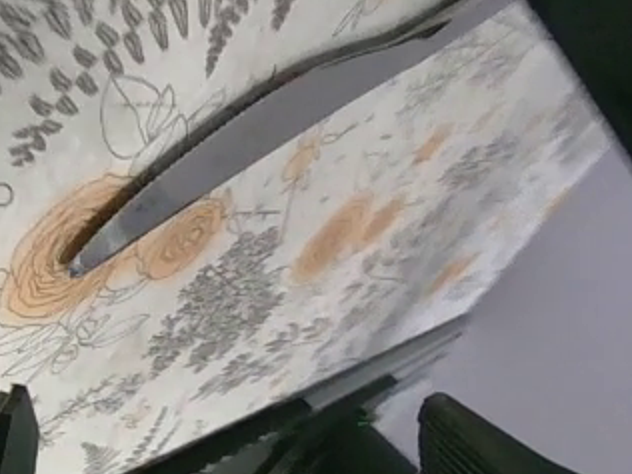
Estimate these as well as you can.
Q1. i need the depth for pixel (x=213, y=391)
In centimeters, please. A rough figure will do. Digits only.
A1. 33

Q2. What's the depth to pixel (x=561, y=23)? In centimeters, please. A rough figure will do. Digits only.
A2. 18

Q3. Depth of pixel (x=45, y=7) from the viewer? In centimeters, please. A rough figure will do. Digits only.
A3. 12

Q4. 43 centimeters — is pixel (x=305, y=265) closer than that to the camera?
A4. Yes

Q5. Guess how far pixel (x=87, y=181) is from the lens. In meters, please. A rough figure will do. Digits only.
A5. 0.16

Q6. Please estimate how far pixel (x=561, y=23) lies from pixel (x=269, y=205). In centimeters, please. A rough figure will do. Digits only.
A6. 9

